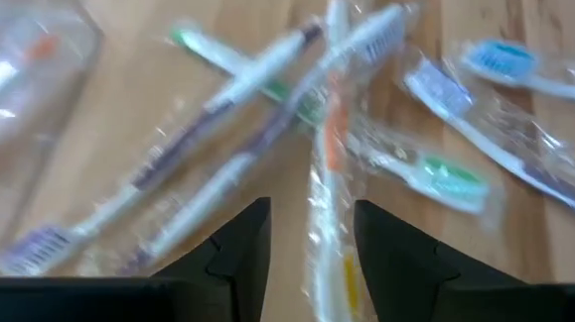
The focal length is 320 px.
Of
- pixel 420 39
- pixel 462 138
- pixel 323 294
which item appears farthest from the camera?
pixel 420 39

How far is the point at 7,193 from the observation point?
0.155 m

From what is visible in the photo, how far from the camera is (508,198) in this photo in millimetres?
143

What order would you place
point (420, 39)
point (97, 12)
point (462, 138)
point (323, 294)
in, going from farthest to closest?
point (97, 12) > point (420, 39) > point (462, 138) > point (323, 294)

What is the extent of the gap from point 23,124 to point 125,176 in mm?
67

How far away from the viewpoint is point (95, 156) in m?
0.163

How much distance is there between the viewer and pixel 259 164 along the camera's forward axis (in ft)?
0.513

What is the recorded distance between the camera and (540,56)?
0.169m

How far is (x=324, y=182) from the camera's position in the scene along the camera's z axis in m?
0.149

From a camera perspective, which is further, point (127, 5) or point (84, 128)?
point (127, 5)

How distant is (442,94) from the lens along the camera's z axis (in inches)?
5.85

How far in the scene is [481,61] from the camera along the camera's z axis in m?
0.156

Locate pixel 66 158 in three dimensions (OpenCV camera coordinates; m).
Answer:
(-0.115, -0.002, 0.164)

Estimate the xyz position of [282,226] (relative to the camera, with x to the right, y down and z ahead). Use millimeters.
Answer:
(-2, 30, 145)

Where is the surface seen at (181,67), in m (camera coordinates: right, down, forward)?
(-0.060, -0.053, 0.181)

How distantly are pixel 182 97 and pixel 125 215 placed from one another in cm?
6.7

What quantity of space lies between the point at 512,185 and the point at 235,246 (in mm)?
135

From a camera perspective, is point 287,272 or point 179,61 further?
point 179,61

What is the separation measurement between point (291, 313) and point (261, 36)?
0.147 m

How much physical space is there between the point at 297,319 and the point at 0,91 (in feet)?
0.607

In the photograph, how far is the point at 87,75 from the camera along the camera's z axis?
183 mm

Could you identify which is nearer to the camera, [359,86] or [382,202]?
[382,202]

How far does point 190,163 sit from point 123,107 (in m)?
0.053
